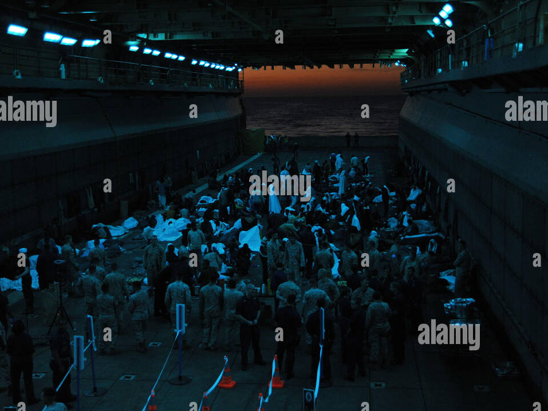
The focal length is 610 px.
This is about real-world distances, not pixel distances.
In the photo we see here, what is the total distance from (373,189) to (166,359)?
16701 millimetres

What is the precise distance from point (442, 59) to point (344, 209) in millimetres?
8690

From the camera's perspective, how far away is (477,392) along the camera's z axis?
10566mm

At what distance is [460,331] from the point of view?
12.1 meters

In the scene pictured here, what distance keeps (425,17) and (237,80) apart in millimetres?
41122

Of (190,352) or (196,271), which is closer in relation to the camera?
(190,352)

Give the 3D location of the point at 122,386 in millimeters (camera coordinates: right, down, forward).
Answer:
(-2767, 3308, 11121)

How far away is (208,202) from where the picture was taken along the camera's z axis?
29.2 metres

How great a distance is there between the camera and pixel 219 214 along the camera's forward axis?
81.7 feet

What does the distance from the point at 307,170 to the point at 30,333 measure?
23857 millimetres

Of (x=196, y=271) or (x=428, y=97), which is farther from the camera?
(x=428, y=97)

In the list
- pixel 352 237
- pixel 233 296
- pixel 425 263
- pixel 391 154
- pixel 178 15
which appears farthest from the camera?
pixel 391 154

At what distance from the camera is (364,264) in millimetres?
16100

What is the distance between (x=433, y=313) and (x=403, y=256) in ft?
14.6

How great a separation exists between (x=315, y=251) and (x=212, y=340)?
20.8ft

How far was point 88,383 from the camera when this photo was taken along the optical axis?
11.3 m

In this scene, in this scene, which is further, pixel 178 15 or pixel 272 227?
pixel 178 15

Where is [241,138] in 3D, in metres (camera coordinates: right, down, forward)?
(-3.21, -6.62, 59.96)

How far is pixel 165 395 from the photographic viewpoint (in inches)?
420

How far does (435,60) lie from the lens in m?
35.5

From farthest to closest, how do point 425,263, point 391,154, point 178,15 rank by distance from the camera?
point 391,154 → point 178,15 → point 425,263

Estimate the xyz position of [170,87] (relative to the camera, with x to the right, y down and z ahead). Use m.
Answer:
(-5.93, -6.80, 35.12)

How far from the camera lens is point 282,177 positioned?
29579 millimetres
